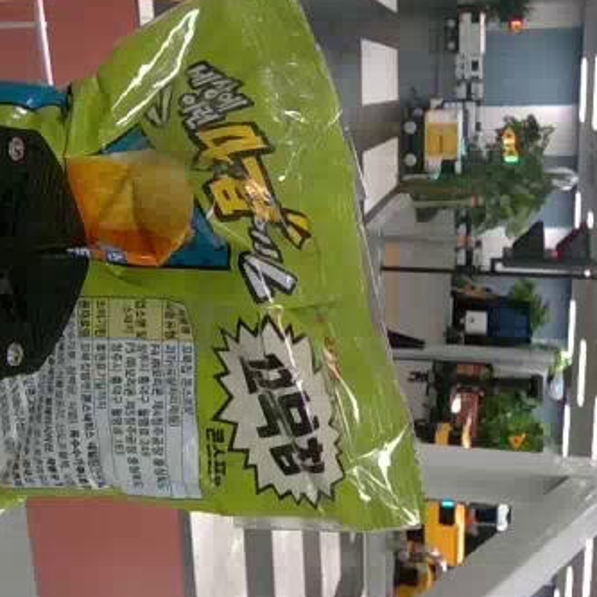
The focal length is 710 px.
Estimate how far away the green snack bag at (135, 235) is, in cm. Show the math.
Actual size ≈ 13.5 cm
Endpoints: (134, 495), (137, 33)
Apparent size = √((137 − 134)² + (495 − 33)²) = 462 px
Depth = focal length × actual size ÷ apparent size = 710 × 13.5 ÷ 462 = 20.7 cm
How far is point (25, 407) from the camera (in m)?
0.207
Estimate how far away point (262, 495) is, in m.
0.195
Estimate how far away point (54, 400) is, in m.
0.204
